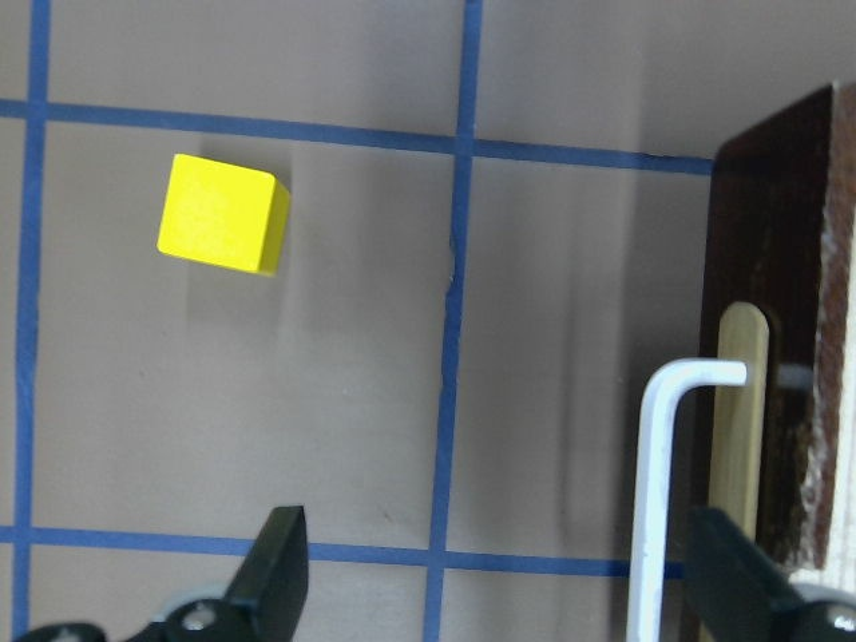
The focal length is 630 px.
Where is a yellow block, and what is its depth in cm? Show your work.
Position in the image: (224, 210)
Opposite edges: (165, 202), (284, 228)
Apparent span = sqrt((284 - 165)^2 + (228 - 202)^2) = 122 px
True span: about 6.2 cm
Distance = focal length * true span / apparent span = 630 * 6.2 / 122 = 32.0 cm
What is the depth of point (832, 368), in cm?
18.5
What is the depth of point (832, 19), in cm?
37.6
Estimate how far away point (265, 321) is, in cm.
36.7
